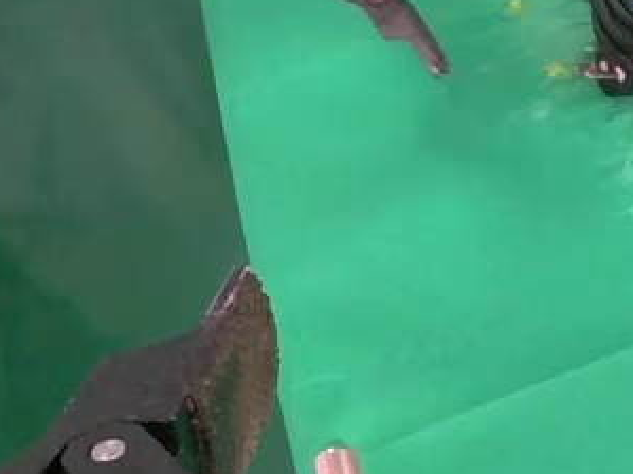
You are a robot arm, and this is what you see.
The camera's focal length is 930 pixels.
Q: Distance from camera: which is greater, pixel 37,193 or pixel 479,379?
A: pixel 37,193
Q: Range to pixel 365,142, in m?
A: around 0.519m
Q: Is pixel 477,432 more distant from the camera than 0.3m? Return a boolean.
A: true
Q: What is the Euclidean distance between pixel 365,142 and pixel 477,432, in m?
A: around 0.188m
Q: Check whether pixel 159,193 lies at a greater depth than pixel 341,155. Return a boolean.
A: true
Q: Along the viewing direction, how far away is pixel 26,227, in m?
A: around 1.633m
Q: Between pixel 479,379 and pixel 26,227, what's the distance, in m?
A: around 1.334m
